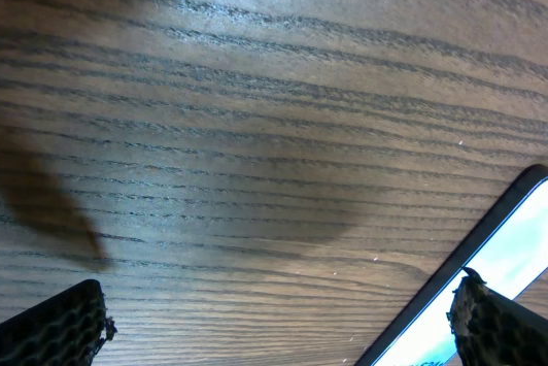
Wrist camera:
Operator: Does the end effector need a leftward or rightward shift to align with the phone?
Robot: right
